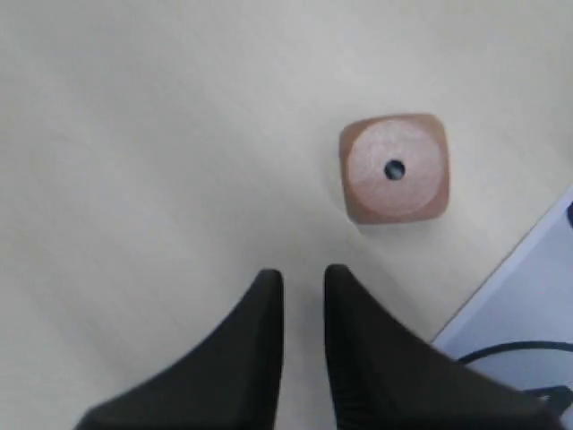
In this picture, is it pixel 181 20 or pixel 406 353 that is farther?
pixel 181 20

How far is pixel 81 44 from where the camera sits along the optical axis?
6.65 inches

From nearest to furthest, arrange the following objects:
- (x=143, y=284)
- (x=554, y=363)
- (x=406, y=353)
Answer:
(x=406, y=353)
(x=554, y=363)
(x=143, y=284)

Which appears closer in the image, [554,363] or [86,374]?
[554,363]

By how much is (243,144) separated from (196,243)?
0.132 ft

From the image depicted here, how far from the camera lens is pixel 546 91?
0.141 metres

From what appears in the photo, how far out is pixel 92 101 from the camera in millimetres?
168

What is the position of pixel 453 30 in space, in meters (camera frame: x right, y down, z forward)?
(0.055, -0.055, 0.145)

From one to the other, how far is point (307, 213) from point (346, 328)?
7.5cm

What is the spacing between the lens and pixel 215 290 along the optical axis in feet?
0.531

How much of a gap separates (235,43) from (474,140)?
0.089m

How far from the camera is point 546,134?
0.141m

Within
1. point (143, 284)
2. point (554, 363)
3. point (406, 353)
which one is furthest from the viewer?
point (143, 284)

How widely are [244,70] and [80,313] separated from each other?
112 mm

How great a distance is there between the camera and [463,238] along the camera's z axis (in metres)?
0.147

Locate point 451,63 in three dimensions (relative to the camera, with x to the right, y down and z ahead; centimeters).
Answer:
(5.4, -4.4, 14.5)

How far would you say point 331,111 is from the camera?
0.501 ft

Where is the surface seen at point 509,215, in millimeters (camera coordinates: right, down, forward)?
(73, 6, 144)

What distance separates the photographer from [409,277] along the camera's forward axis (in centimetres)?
15.0

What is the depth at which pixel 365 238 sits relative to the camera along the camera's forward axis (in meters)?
0.152

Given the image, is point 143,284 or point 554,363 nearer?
point 554,363

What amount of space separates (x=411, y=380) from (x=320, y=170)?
9.8cm

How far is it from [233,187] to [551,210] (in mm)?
106
